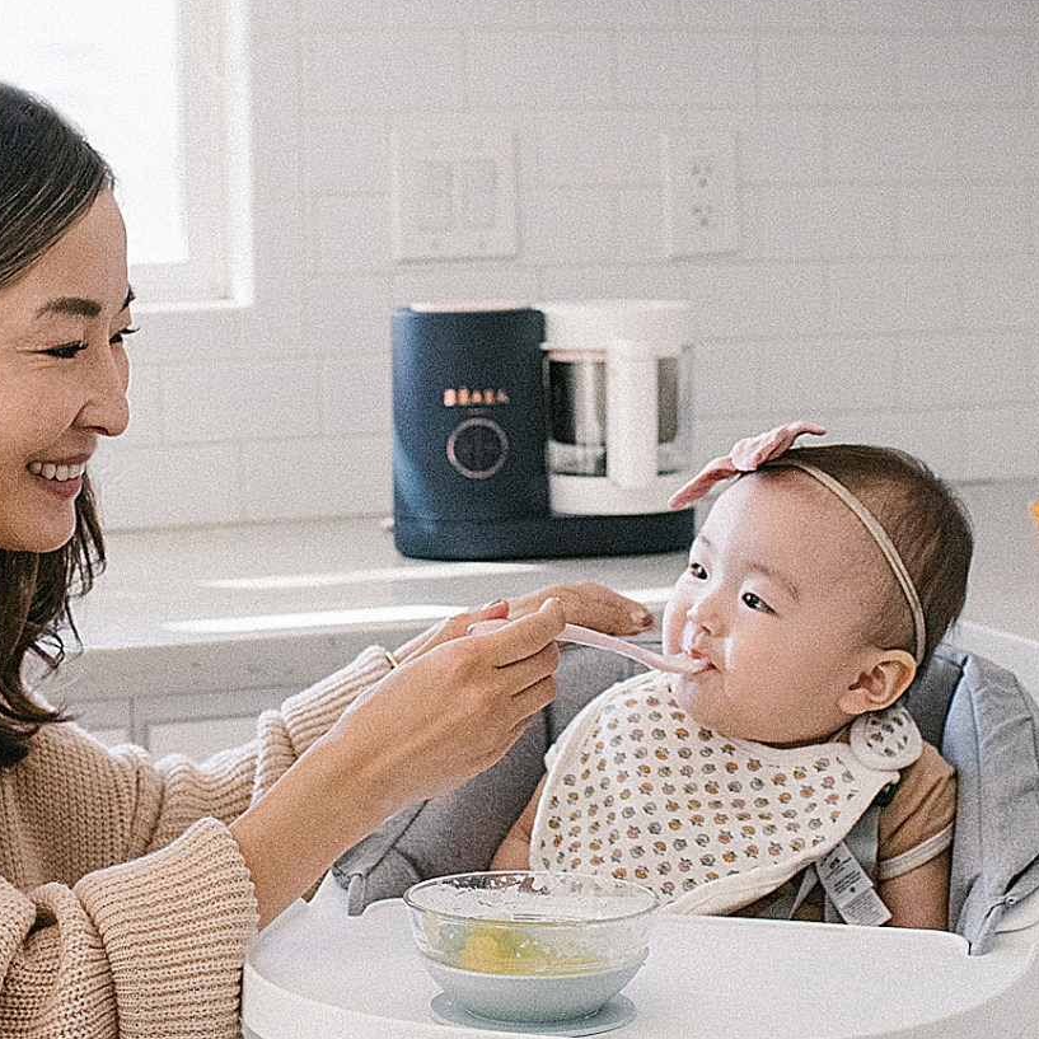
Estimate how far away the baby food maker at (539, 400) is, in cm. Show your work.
Endpoints: (392, 432), (687, 432)
Physical size ~ 29.4 cm
Size in the image = 687 - 392 = 295 px
Focal length ~ 2580 px
Depth = focal length * physical size / size in the image = 2580 * 29.4 / 295 = 257.1 cm
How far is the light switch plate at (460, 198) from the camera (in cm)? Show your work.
Endpoints: (453, 121), (453, 259)
Physical size ~ 15.7 cm
Size in the image = 259 - 121 = 138 px
Depth = focal length * physical size / size in the image = 2580 * 15.7 / 138 = 293.5 cm
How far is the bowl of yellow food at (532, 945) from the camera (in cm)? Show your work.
Endpoints: (405, 904), (658, 905)
Physical size ~ 12.8 cm
Size in the image = sqrt((658 - 405)**2 + (905 - 904)**2) = 253 px
Depth = focal length * physical size / size in the image = 2580 * 12.8 / 253 = 130.5 cm
